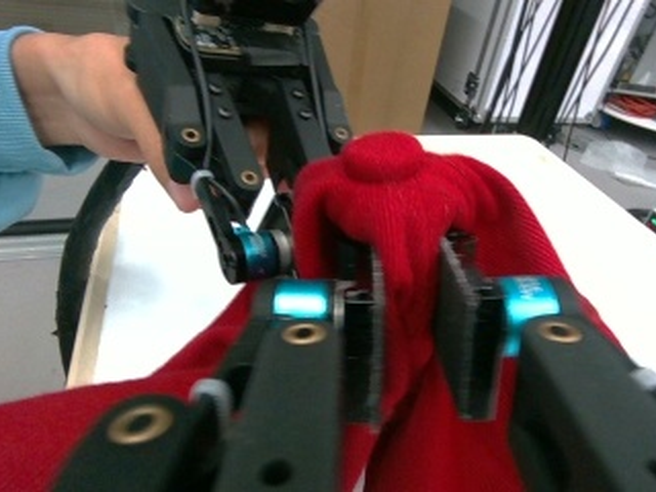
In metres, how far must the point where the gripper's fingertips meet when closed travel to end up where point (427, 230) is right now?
0.026

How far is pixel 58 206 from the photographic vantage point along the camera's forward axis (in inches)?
57.52

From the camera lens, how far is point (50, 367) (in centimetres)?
109.2

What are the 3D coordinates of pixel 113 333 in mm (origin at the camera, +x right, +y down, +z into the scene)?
(-145, 59, 312)

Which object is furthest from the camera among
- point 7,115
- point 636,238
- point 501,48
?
point 501,48

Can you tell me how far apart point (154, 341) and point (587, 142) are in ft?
8.992

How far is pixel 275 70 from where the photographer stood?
172mm

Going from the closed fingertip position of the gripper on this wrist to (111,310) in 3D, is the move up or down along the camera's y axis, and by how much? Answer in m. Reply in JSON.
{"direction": "down", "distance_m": 0.040}

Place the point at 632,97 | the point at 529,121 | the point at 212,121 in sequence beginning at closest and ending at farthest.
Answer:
the point at 212,121
the point at 529,121
the point at 632,97

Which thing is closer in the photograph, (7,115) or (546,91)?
(7,115)

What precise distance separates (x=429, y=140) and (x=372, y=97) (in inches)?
55.12

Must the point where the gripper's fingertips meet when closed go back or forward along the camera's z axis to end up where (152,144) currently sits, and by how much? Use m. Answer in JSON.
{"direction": "forward", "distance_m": 0.058}

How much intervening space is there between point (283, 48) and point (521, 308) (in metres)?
0.144

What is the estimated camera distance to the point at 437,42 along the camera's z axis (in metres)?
1.863

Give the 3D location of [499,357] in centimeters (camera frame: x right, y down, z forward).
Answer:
(3.0, 2.0, 7.7)

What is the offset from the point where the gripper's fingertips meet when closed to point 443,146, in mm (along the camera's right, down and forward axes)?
(145, -144, 496)

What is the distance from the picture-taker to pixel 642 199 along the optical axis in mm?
1982

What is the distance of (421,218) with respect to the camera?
87 millimetres

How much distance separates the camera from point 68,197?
1497 millimetres

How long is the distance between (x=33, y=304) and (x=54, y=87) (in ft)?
4.101

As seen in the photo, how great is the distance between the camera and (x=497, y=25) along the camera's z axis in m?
1.900

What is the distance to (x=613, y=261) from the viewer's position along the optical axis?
0.423 metres

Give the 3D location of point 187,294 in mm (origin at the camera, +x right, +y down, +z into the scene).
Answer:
(-105, 36, 344)

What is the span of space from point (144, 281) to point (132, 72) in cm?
20.6

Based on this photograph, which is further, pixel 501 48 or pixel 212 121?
pixel 501 48

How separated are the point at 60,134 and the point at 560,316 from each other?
0.798 feet

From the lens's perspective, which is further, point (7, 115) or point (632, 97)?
point (632, 97)
